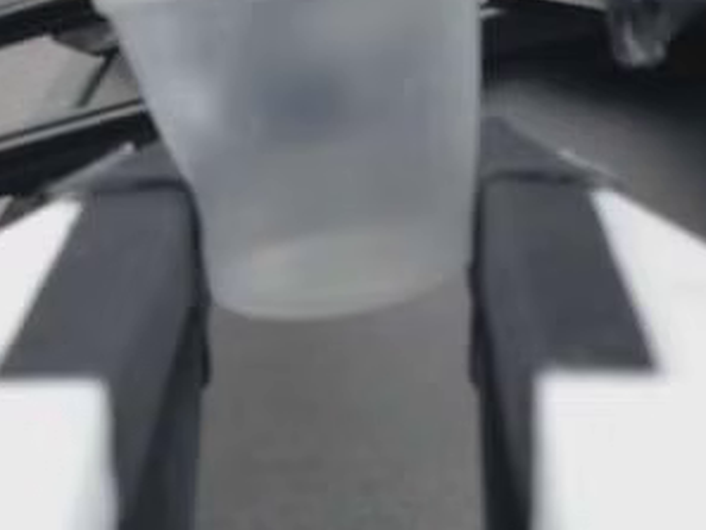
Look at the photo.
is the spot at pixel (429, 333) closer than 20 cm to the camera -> nope
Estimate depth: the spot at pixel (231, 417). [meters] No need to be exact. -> Roughly 0.45 m.
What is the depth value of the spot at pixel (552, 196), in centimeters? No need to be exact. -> About 10 cm.
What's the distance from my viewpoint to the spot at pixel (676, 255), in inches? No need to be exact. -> It's 3 in away.
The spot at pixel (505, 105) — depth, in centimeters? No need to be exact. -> 55 cm or so.
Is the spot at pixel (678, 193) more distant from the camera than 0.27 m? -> yep
